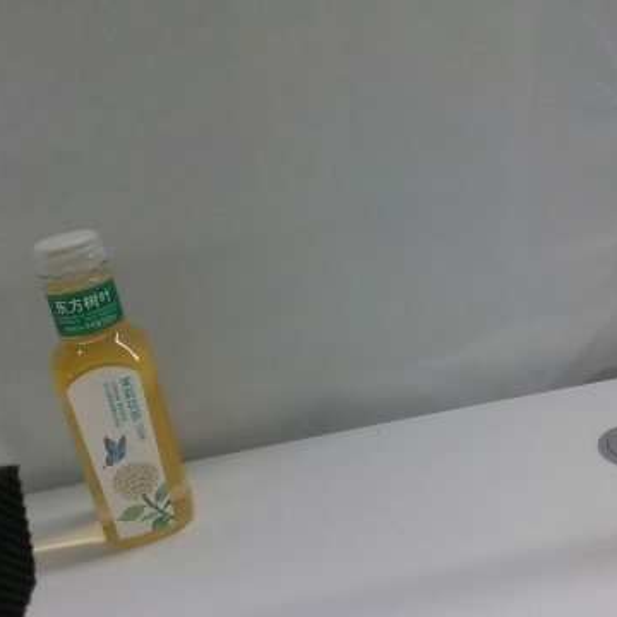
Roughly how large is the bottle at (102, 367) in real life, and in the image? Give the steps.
Actual span ≈ 21.4 cm
Edges: (62, 233), (155, 540)
Span in the image = sqrt((155 - 62)^2 + (540 - 233)^2) = 321 px
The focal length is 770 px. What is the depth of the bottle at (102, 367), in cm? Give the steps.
Distance from the camera = focal length * actual span / span in the image = 770 * 21.4 / 321 = 51.3 cm
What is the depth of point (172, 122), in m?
0.554
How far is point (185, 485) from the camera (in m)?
0.541
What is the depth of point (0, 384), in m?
0.613
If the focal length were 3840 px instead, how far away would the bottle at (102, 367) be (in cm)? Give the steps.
Distance from the camera = focal length * actual span / span in the image = 3840 * 21.4 / 321 = 256.0 cm
